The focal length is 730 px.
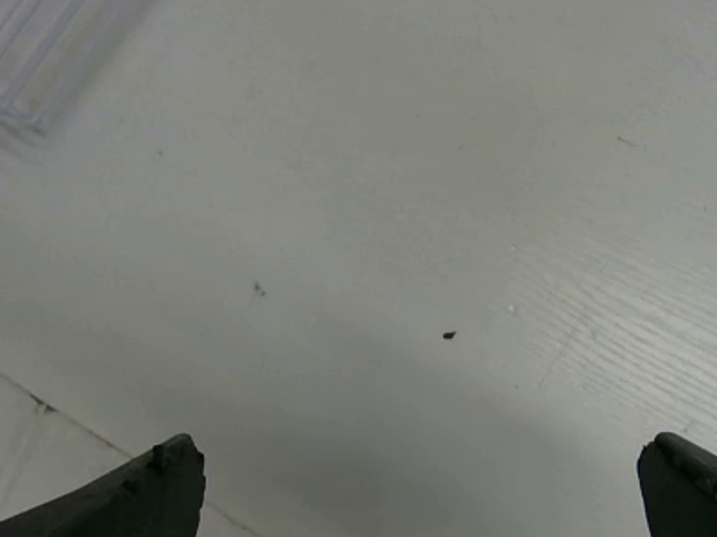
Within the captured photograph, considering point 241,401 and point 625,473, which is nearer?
point 625,473

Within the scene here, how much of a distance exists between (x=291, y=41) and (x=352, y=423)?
0.690ft

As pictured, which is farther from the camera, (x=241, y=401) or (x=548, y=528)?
(x=241, y=401)

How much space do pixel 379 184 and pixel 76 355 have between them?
0.640ft

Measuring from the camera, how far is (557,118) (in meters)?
0.369

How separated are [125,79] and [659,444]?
0.383 meters

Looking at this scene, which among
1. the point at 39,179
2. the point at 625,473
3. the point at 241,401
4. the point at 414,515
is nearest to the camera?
the point at 625,473

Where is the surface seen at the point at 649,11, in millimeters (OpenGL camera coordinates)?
(148, 130, -366)

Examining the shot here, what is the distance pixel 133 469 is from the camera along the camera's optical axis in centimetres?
12.3

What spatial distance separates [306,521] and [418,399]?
0.285 ft

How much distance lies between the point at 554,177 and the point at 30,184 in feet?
0.975

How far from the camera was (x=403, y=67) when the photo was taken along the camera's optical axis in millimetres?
394

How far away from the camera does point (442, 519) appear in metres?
0.354

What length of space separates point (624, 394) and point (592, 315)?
4.2 centimetres

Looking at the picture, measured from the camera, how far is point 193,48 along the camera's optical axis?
1.400ft

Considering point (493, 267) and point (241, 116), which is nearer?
point (493, 267)

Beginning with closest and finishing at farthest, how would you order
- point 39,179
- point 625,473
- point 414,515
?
point 625,473, point 414,515, point 39,179

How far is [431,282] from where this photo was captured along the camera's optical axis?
373mm

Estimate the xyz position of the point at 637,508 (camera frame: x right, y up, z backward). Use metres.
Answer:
(0.135, -0.116, -0.331)

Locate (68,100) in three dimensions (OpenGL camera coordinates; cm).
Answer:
(-16.5, 9.5, -44.2)

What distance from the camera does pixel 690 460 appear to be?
115 mm

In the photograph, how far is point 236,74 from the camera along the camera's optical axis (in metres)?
0.418

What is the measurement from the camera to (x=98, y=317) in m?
0.417
